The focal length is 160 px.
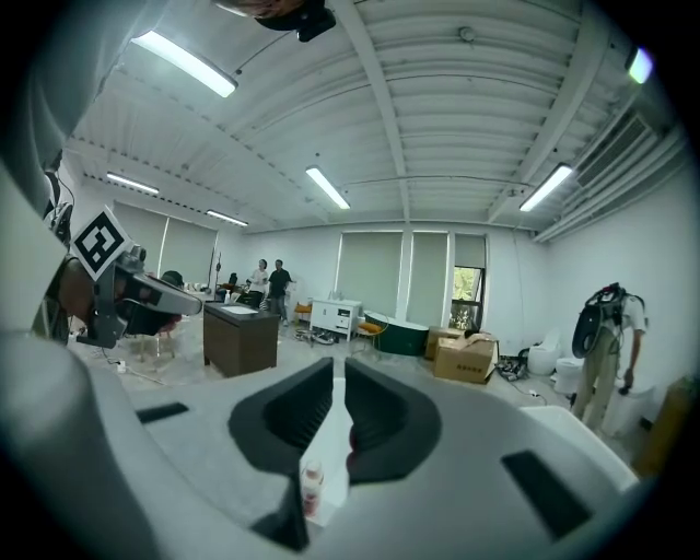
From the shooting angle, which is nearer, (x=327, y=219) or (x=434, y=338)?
(x=434, y=338)

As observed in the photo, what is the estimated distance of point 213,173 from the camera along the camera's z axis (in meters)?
2.065

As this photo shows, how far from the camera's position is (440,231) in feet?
10.388

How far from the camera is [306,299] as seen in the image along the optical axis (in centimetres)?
387.4

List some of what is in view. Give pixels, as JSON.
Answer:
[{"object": "bottle", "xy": [315, 483]}]

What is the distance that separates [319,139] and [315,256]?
2.624m

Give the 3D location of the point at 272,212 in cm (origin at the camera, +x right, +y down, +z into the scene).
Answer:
(-189.4, -166.9, 370.9)

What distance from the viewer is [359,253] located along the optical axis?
12.098 ft

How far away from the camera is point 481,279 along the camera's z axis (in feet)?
9.589

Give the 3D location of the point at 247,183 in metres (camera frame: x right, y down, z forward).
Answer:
(-1.839, -1.755, 2.461)

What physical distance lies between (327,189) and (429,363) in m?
3.014

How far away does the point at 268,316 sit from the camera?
1.479m

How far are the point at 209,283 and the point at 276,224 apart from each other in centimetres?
263.5

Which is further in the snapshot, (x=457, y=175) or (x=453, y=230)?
(x=453, y=230)

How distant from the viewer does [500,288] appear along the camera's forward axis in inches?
104.34

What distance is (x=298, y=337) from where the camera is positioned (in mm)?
2819

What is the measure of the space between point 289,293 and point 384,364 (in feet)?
8.391

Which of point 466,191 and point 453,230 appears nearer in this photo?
point 466,191
